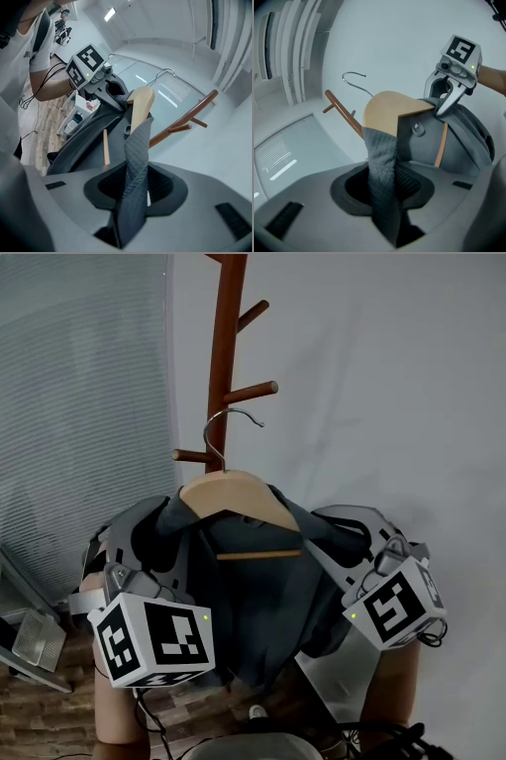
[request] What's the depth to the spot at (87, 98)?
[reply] 19.2 centimetres
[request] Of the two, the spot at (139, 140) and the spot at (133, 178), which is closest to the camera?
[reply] the spot at (133, 178)
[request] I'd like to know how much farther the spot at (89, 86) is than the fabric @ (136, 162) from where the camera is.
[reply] 7.9 centimetres
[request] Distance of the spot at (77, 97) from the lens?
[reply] 82.4 centimetres
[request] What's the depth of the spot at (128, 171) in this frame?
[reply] 8.2 centimetres
